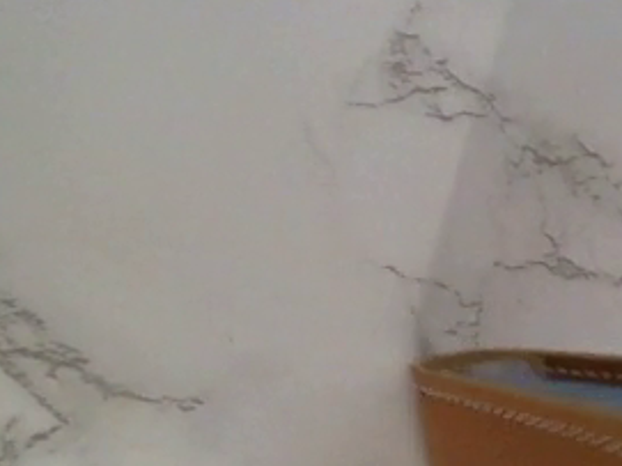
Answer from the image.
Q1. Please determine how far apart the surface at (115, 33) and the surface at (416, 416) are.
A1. 3.3 inches

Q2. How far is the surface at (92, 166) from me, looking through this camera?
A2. 4.9 inches

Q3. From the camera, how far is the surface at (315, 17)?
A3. 5.7 inches

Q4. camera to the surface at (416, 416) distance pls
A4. 6.4 inches

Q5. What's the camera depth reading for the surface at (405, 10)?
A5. 6.2 inches

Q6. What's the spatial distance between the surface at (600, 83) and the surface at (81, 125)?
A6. 4.5 inches

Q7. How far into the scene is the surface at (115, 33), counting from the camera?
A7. 5.0 inches

